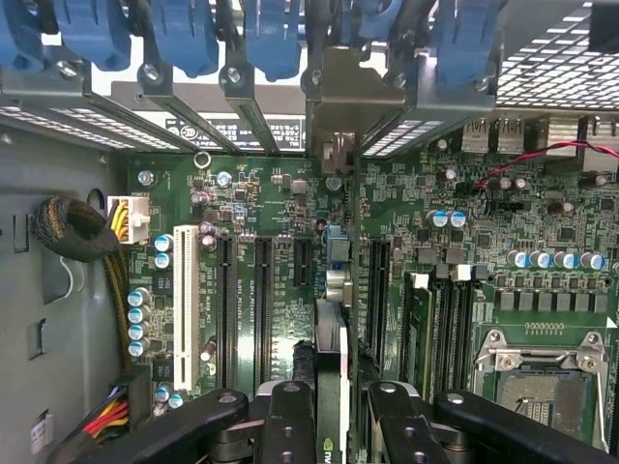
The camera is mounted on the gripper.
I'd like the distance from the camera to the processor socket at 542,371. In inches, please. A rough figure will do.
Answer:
8 inches
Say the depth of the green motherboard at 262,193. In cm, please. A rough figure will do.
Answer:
20 centimetres
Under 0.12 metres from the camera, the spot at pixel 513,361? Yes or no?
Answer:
no
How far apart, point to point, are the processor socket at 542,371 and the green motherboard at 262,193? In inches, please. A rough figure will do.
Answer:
7 inches
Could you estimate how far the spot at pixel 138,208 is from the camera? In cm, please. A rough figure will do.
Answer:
19 centimetres
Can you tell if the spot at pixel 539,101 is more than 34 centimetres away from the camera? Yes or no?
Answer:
no
